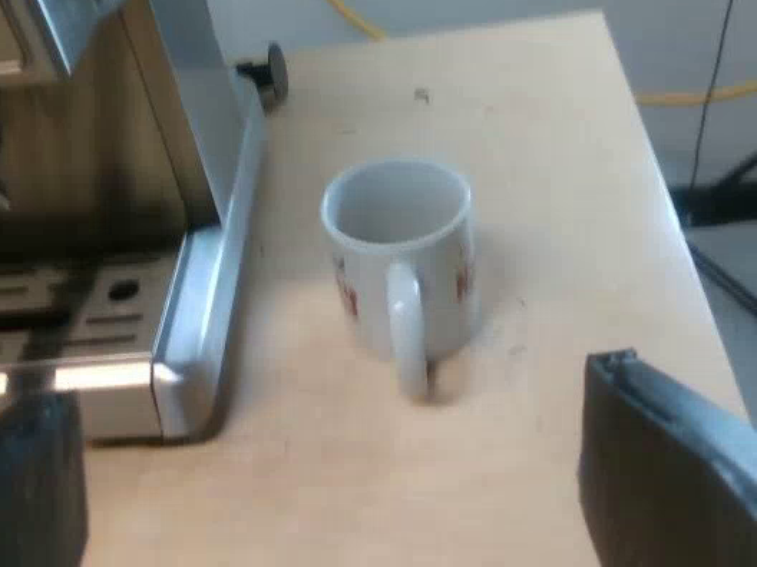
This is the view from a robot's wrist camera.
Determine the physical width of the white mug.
7.6 centimetres
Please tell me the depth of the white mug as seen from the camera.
44.6 centimetres
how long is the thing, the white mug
12.2 centimetres
